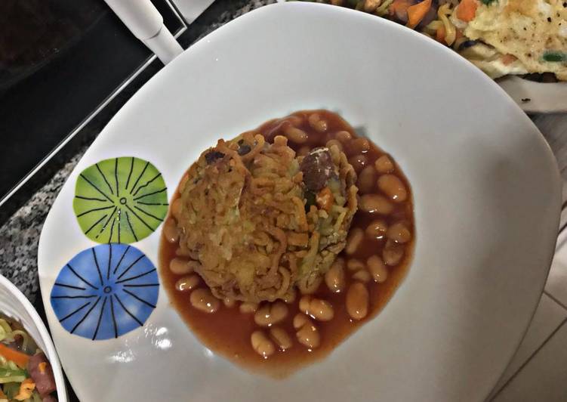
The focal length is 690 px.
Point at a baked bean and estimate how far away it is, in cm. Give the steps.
Pixel: (357, 301)
Edge pixels: (357, 282), (357, 319)
Span in the image = 319 - 282 = 37 px
Actual span ~ 1.4 cm
Distance = focal length * actual span / span in the image = 690 * 1.4 / 37 = 26.1 cm
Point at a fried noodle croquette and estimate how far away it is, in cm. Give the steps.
Pixel: (265, 217)
Edge pixels: (182, 247), (355, 179)
Span in the image = sqrt((355 - 182)**2 + (247 - 179)**2) = 186 px
Actual span ~ 6.9 cm
Distance = focal length * actual span / span in the image = 690 * 6.9 / 186 = 25.6 cm
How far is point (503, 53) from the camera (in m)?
0.291
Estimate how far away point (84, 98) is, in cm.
28.7
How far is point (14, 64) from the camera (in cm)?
25.4
